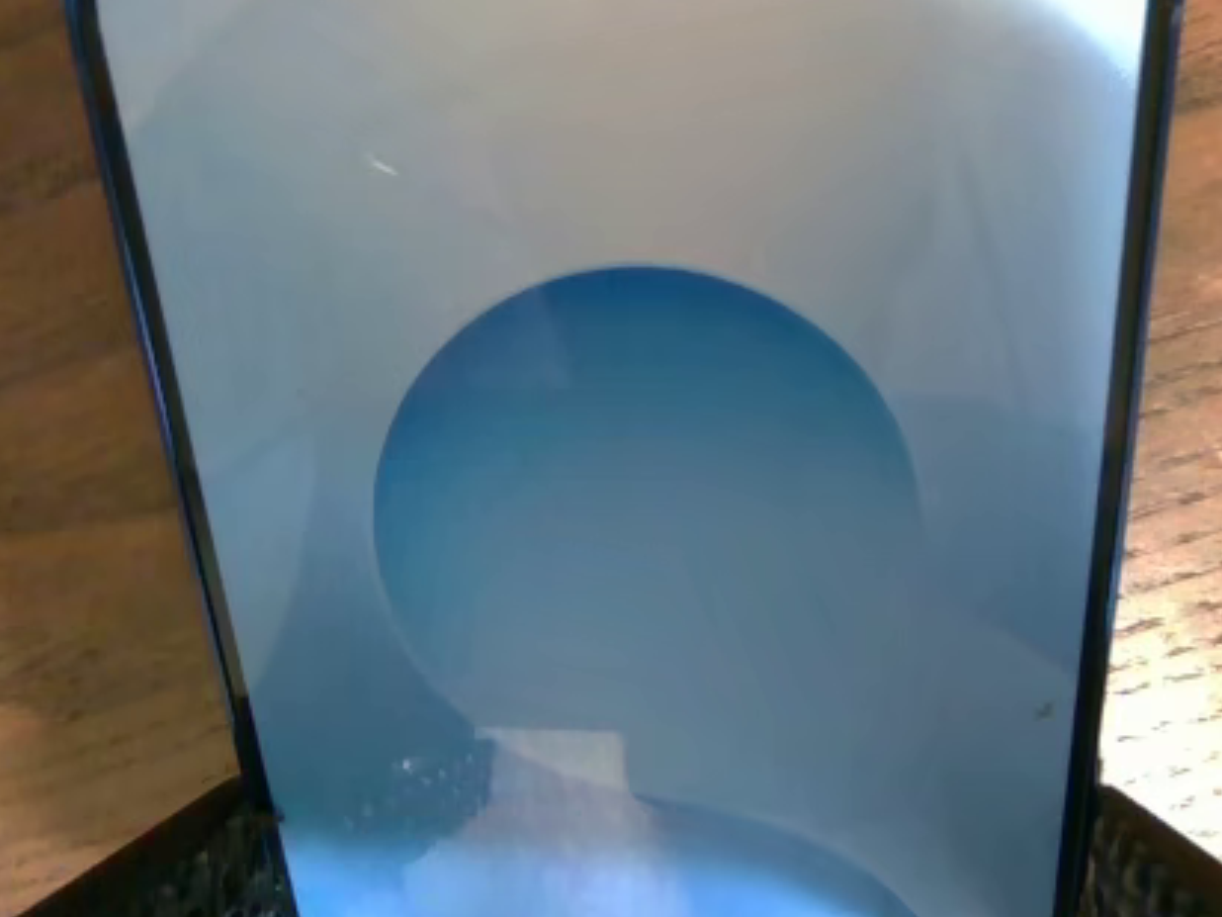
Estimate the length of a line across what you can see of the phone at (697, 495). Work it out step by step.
Actual size: about 8.2 cm
Endpoints: (182, 495), (1122, 495)
Apparent size = 1122 - 182 = 940 px
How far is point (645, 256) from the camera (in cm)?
7.6
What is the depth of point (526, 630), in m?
0.09
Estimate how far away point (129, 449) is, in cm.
8.4
